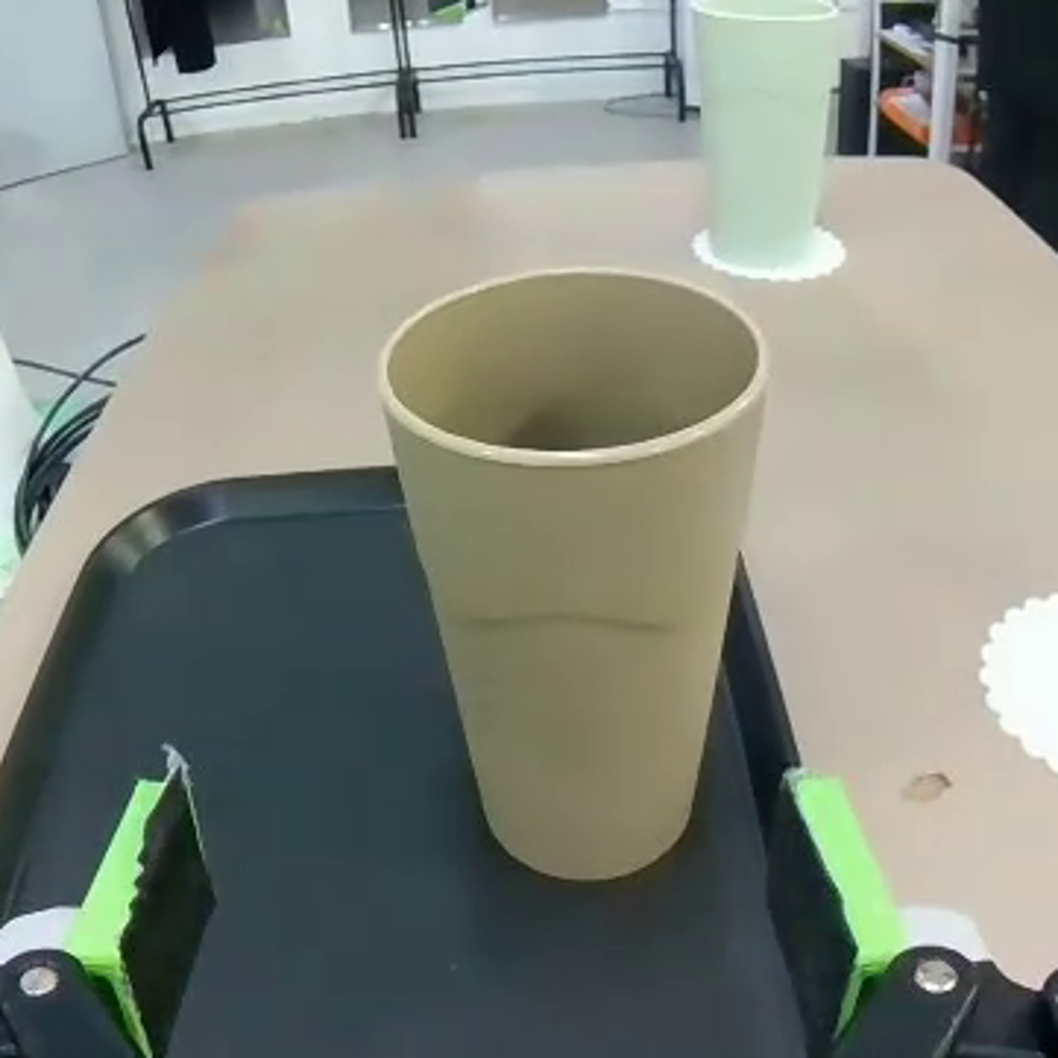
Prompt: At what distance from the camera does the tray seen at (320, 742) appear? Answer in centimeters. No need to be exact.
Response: 35 centimetres.

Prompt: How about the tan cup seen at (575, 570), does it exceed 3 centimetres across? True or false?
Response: True.

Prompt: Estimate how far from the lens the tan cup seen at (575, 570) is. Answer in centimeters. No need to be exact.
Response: 22 centimetres.

